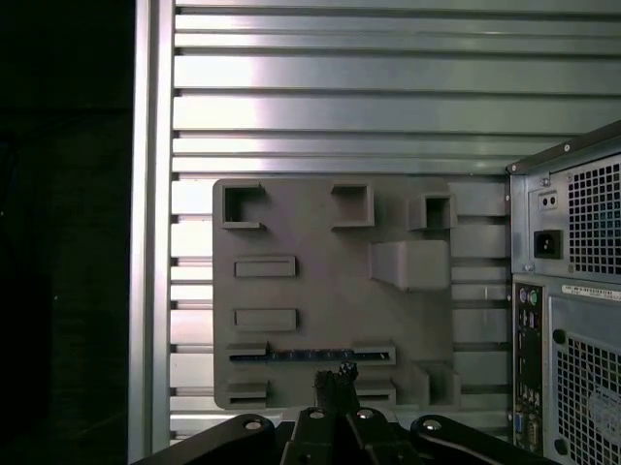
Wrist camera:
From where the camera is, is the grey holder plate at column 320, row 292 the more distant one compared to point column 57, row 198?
no
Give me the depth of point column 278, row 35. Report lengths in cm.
36.4 centimeters
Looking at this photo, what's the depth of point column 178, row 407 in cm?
35.0 centimeters
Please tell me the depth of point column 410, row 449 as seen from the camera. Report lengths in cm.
9.2 centimeters
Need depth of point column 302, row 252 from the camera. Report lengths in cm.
35.0 centimeters
